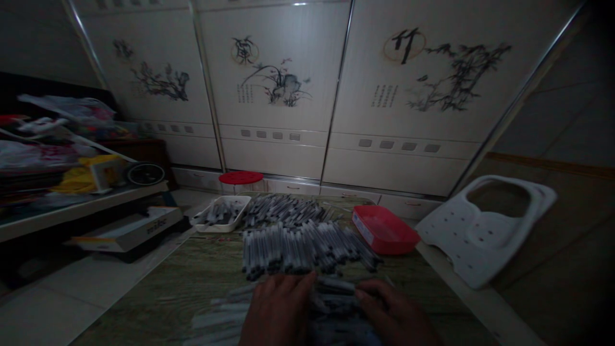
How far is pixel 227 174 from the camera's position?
4.103 feet

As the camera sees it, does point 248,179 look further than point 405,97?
Yes

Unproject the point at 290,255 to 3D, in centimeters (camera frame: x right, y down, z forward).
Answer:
(-4.8, 26.7, 39.3)

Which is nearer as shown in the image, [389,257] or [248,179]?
[389,257]

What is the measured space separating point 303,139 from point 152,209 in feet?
4.473

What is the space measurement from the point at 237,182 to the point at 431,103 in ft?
4.797

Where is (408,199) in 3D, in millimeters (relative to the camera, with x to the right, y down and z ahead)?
(862, 248, 1323)

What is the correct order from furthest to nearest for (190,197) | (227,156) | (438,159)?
(190,197), (227,156), (438,159)

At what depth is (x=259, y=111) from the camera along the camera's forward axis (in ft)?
3.987

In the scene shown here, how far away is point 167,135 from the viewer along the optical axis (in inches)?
61.29

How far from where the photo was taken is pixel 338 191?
4.463ft

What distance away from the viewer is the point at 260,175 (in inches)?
50.64

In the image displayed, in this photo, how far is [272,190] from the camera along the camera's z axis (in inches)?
59.32

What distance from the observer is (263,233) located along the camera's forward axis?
0.463 meters

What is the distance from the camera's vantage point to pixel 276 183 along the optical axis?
1.464 meters

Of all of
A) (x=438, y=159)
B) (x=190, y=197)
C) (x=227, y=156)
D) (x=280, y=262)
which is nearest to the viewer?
(x=280, y=262)

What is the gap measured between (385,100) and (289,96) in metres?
0.655

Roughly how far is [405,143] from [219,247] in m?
1.278

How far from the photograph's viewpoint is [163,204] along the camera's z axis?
1253 mm

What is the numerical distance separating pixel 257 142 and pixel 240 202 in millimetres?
929

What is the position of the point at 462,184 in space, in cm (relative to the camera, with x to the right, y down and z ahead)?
(116.3, 6.8, 116.2)

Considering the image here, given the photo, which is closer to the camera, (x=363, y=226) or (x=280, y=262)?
(x=280, y=262)

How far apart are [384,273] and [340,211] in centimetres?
30.8
